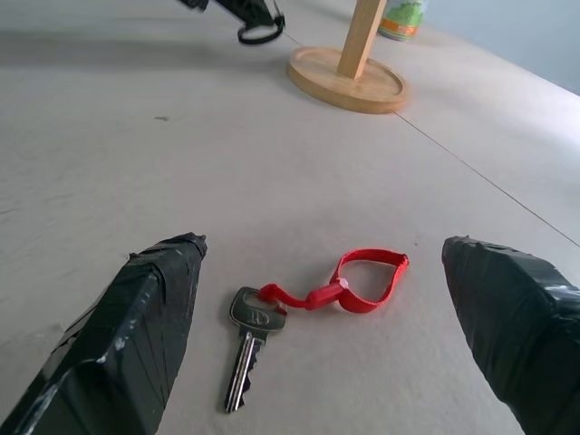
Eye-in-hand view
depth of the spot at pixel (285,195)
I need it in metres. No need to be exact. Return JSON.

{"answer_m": 0.21}

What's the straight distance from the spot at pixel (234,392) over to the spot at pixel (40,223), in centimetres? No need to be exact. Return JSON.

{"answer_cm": 12}

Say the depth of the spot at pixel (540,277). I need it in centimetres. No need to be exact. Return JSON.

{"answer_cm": 7}

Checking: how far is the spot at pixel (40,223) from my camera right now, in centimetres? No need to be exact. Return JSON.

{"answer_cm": 16}

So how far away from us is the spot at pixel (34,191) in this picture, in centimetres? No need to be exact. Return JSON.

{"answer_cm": 18}

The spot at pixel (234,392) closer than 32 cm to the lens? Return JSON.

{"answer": true}

